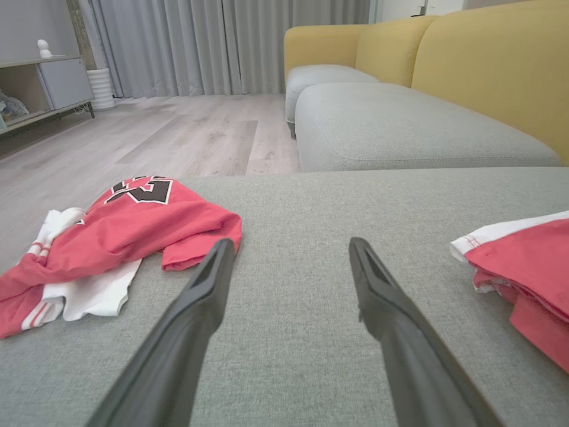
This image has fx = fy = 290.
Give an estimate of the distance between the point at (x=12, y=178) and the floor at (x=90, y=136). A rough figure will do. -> 0.7 meters
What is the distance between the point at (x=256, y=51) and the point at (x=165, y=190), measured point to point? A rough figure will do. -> 3.6 meters
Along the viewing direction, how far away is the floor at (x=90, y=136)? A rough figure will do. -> 2.1 meters
